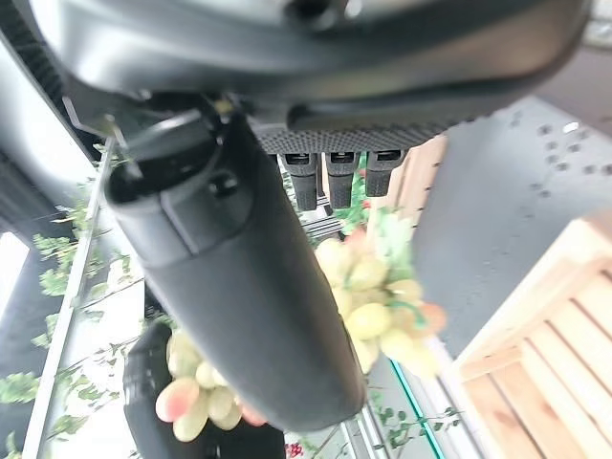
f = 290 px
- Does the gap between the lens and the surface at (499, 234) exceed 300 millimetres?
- Yep.
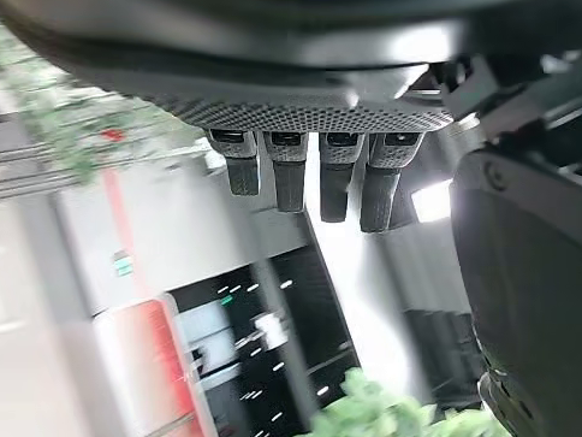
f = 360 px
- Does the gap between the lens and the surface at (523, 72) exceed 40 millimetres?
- Yep.
